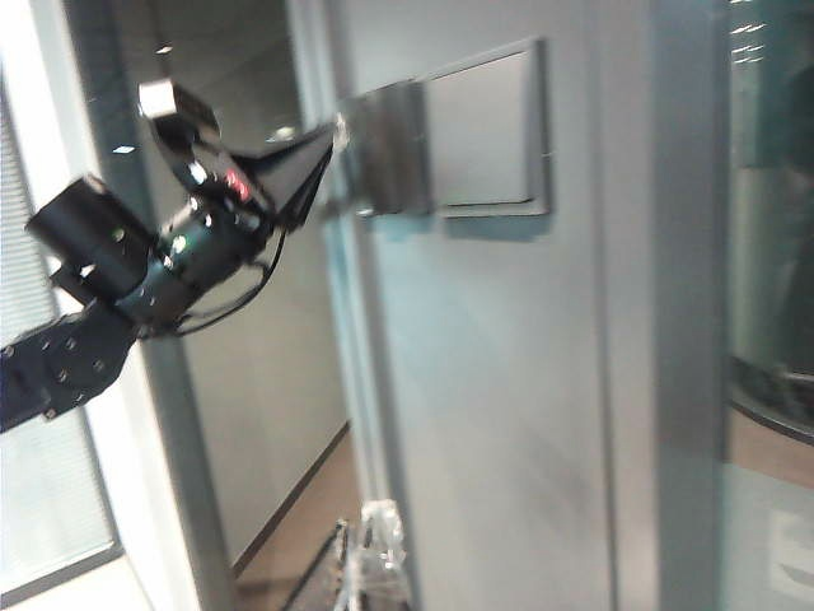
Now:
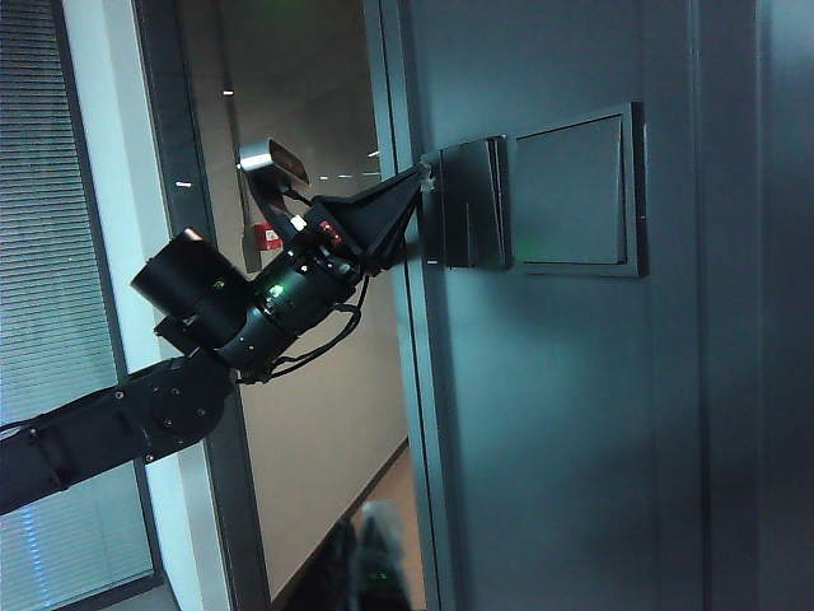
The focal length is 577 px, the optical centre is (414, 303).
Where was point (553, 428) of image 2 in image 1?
[478, 369]
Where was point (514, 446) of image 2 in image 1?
[444, 390]
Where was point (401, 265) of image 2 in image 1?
[334, 222]
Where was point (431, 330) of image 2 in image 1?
[363, 282]
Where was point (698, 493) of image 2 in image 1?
[606, 419]
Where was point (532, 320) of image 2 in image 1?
[455, 265]
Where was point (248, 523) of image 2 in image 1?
[206, 491]
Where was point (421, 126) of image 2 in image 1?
[342, 72]
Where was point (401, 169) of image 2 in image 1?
[323, 120]
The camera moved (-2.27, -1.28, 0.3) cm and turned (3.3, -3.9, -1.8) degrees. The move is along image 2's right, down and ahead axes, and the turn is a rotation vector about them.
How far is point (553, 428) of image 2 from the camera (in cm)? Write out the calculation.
In image 1: (478, 369)
Lens distortion: small
With the camera's turn undone = (478, 369) rotated by (-3.3, 3.9, 1.8) degrees = (516, 406)
Shift in x = 516 − 553 = -37 px
Pixels from centre = 516 − 414 = 102 px
Depth = (focal length × move right − pixels from centre × move ahead) ÷ shift = (577 × (-2.27) − 102 × 0.3) ÷ (-37) = (-1309.79 − 30.6) ÷ (-37) = -1340.39 ÷ (-37) = 36.2 cm
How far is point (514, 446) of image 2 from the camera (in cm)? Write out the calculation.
In image 1: (444, 390)
Lens distortion: small
With the camera's turn undone = (444, 390) rotated by (-3.3, 3.9, 1.8) degrees = (481, 426)
Shift in x = 481 − 514 = -33 px
Pixels from centre = 481 − 414 = 67 px
Depth = (focal length × move right − pixels from centre × move ahead) ÷ shift = (577 × (-2.27) − 67 × 0.3) ÷ (-33) = (-1309.79 − 20.1) ÷ (-33) = -1329.89 ÷ (-33) = 40.3 cm
